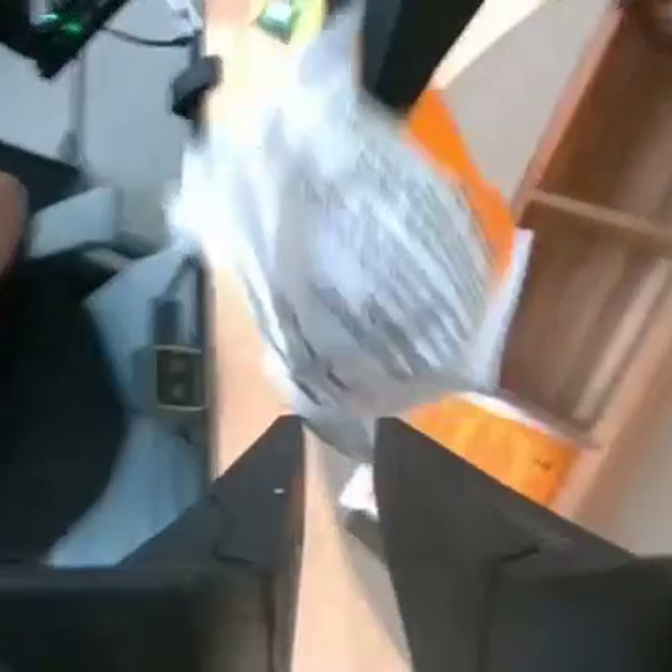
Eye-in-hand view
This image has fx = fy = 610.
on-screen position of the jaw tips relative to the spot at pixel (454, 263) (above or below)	below
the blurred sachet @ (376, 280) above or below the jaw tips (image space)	above
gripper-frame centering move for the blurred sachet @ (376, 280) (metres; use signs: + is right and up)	[0.006, 0.027]
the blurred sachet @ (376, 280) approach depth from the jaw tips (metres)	0.011
